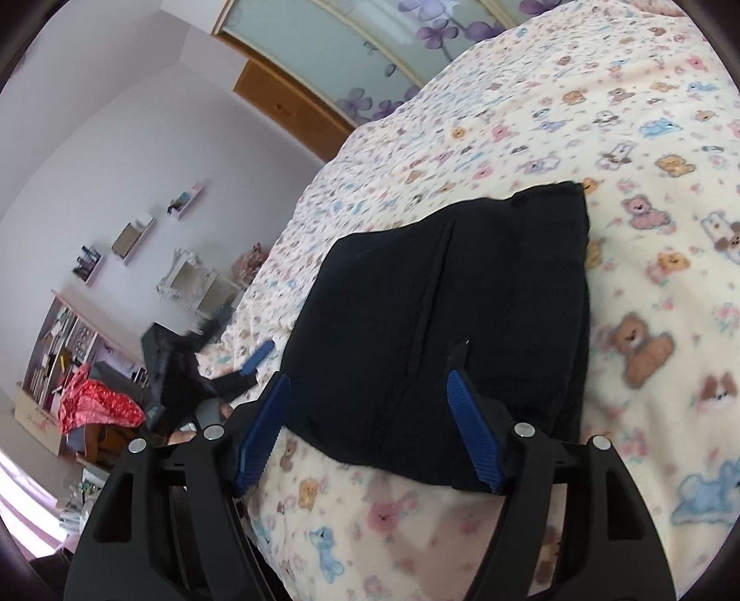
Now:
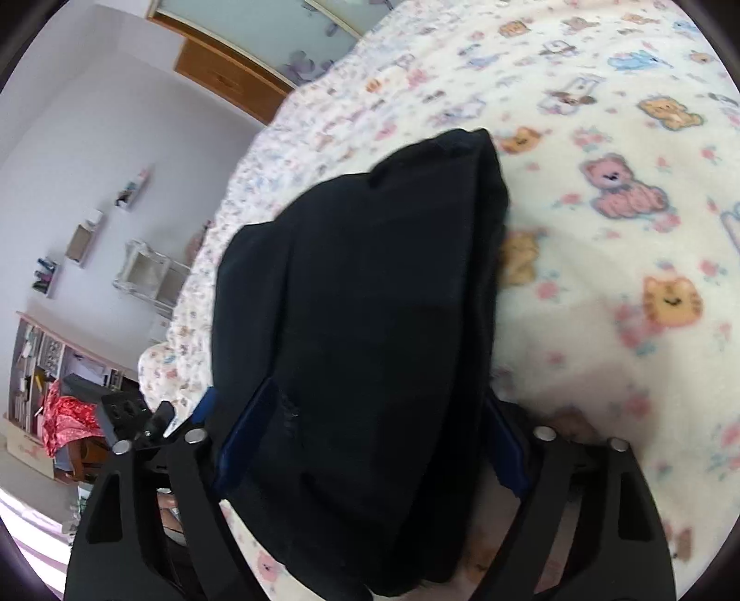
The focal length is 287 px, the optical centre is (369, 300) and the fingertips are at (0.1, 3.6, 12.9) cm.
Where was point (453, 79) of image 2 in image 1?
[533, 137]
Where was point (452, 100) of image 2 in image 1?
[534, 154]
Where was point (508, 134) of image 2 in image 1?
[579, 182]
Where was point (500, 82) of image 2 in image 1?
[569, 144]
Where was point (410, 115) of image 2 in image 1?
[503, 162]
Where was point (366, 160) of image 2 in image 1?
[470, 193]
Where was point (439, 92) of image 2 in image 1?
[523, 147]
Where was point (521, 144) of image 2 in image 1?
[586, 189]
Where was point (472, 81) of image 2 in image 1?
[547, 141]
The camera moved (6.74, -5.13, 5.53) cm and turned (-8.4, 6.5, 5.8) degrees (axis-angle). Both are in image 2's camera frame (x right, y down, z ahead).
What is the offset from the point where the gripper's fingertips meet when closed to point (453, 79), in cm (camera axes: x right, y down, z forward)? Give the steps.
In image 1: (533, 137)
Lens distortion: too large to triangulate
Estimated depth: about 18.6 cm
Right of the camera: about 7.4 cm
Down from the camera: about -19.3 cm
From the fingertips = (right, down, depth) - fingertips = (7.4, -19.3, 18.6) - (0.1, 3.6, 12.9) = (7.3, -22.9, 5.7) cm
Between the fingers? no
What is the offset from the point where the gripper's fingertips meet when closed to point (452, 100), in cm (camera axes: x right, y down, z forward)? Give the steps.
In image 1: (534, 154)
Lens distortion: too large to triangulate
Estimated depth: about 17.7 cm
Right of the camera: about 6.5 cm
Down from the camera: about -15.7 cm
From the fingertips = (right, down, depth) - fingertips = (6.5, -15.7, 17.7) - (0.1, 3.6, 12.9) = (6.4, -19.3, 4.8) cm
Between the fingers? no
